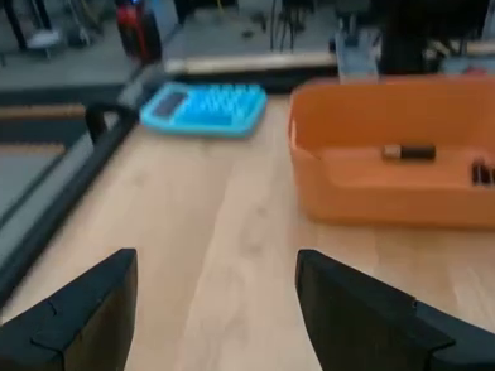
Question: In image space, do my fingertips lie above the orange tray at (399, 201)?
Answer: No.

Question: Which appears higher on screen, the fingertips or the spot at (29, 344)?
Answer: The fingertips are higher in the frame.

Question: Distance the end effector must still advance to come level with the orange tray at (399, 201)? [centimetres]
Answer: That'd be 20.9 centimetres.

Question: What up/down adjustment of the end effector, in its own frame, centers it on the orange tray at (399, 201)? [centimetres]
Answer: Move the gripper 6.1 centimetres down.

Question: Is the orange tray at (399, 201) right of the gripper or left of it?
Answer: Right, as far as I can tell.

